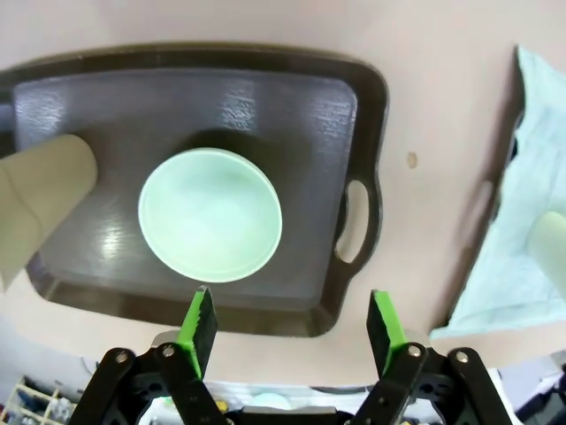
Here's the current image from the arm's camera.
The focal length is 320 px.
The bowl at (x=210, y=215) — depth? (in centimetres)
28.2 centimetres.
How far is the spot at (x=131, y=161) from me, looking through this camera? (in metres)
0.276 metres.
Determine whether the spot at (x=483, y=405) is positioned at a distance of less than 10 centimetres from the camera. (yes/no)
Yes.
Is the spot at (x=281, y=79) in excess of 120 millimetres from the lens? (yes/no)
Yes.
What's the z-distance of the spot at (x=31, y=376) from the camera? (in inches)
83.0 inches.
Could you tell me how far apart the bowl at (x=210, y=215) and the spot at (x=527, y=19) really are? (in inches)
14.6 inches.
